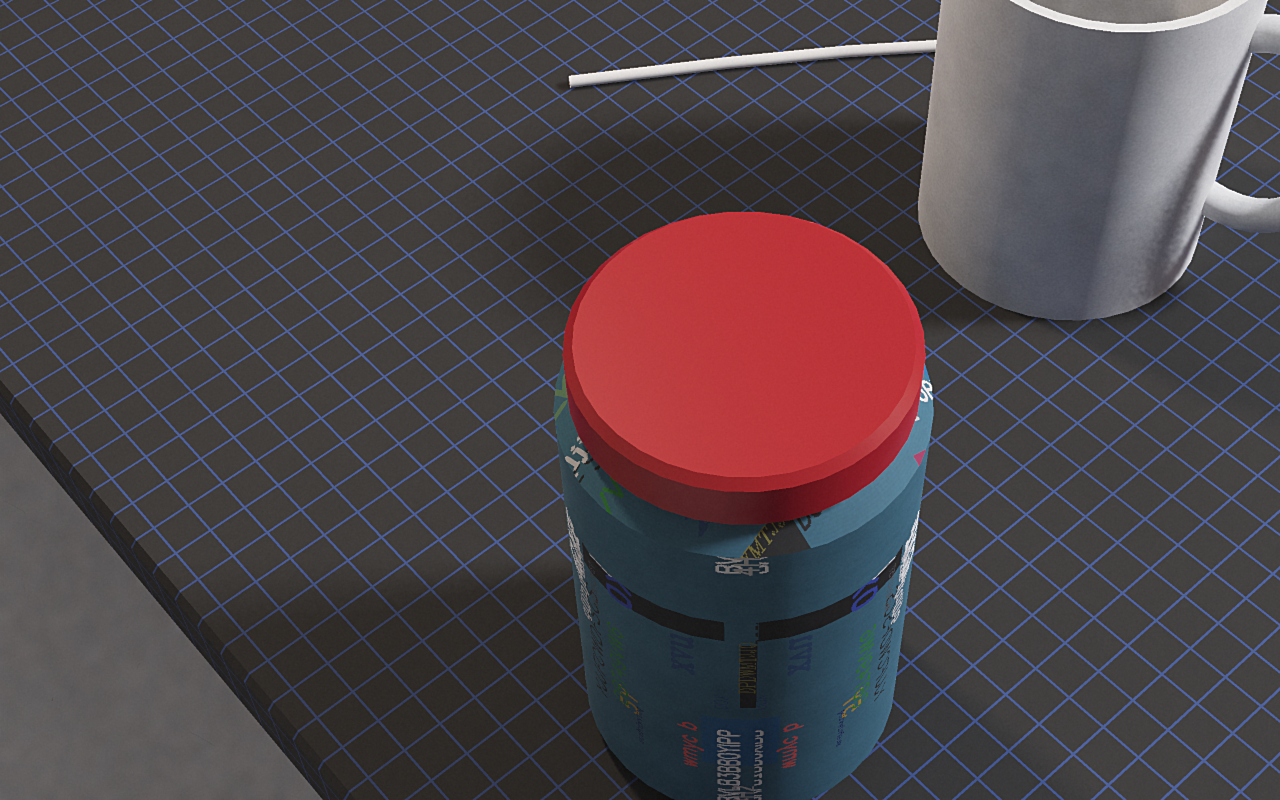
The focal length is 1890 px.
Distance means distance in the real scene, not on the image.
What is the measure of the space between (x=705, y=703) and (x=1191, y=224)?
0.738 feet

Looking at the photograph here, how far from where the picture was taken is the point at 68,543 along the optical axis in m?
1.526

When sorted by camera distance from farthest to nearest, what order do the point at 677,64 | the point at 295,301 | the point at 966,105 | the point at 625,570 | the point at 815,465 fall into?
the point at 677,64
the point at 295,301
the point at 966,105
the point at 625,570
the point at 815,465

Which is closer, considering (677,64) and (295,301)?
(295,301)

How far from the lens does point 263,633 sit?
1.645 feet

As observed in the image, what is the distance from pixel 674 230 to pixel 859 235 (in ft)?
0.640

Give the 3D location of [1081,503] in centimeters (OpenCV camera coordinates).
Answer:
(12.1, 2.8, 51.7)

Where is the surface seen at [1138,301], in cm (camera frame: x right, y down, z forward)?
(14.7, -2.9, 55.6)

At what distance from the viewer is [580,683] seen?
0.489 m

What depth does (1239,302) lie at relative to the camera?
55.8 centimetres

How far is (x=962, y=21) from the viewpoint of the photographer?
501 mm

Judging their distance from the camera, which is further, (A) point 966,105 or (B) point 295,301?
(B) point 295,301

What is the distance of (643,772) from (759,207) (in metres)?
0.202

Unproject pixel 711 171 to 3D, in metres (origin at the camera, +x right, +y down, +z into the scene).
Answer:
(0.023, -0.072, 0.599)

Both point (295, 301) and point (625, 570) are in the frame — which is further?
point (295, 301)

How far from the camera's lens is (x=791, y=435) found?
0.362 m

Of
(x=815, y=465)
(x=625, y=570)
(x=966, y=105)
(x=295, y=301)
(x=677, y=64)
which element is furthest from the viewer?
(x=677, y=64)

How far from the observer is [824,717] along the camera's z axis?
1.408ft

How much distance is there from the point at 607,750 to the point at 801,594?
0.114m

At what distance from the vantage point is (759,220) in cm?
39.6

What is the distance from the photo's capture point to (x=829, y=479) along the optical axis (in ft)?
1.178

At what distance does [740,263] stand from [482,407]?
17.2 cm
